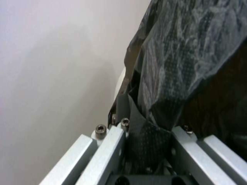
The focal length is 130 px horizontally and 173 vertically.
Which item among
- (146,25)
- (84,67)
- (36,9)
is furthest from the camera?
(84,67)

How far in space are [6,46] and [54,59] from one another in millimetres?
71

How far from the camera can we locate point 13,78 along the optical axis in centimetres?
17.3

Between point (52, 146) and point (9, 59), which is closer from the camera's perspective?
point (9, 59)

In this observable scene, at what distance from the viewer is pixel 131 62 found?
145 mm

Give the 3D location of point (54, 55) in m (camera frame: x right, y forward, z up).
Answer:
(-0.124, 0.225, 0.050)

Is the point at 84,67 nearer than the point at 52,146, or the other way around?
the point at 52,146

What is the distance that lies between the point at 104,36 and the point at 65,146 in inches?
9.41

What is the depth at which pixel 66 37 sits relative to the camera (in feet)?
0.794

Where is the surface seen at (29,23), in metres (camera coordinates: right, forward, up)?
(-0.136, 0.181, 0.076)

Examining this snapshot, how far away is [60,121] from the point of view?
0.861 ft

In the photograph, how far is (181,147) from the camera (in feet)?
0.249

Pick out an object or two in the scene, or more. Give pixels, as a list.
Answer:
- bag (180, 64)

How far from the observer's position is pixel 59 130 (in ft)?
0.859

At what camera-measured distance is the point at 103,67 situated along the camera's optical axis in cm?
38.1

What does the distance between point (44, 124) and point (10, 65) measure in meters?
0.093

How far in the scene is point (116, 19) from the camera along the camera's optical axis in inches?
15.88

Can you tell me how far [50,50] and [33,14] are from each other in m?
0.046
